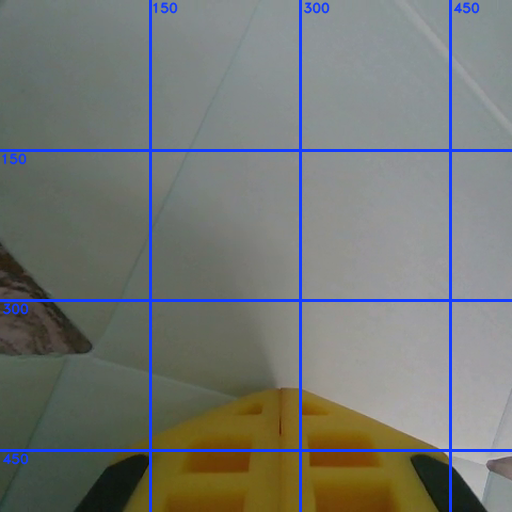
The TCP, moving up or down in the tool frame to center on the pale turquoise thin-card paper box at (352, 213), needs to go 1.4 inches up.
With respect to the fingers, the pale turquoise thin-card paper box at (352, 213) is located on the right.
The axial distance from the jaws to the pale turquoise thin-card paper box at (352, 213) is 1.2 inches.
